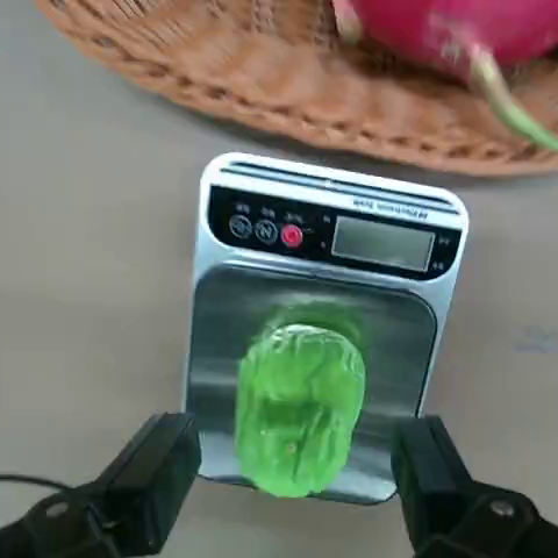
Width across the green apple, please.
~2.2 inches
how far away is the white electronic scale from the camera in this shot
~9.8 inches
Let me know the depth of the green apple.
~7.6 inches
